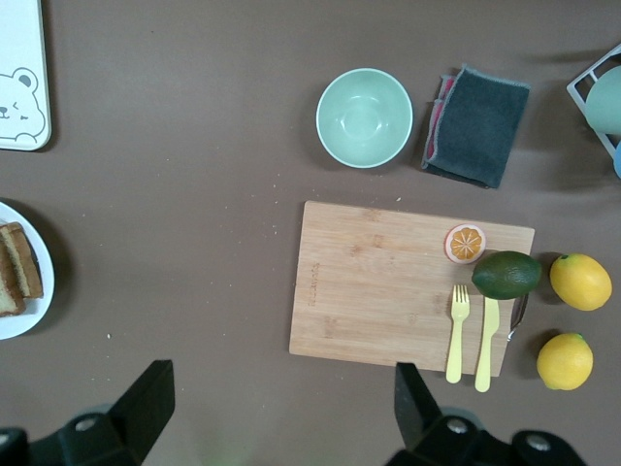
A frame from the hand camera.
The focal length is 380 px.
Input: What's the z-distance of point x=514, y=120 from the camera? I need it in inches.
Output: Maybe 19.6 inches.
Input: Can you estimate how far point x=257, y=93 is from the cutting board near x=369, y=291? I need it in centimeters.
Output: Around 32.4 centimeters.
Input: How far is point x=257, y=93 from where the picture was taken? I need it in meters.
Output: Maybe 0.517 meters.
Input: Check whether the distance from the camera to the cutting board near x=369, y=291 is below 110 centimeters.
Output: yes
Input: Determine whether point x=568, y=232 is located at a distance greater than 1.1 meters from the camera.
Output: no
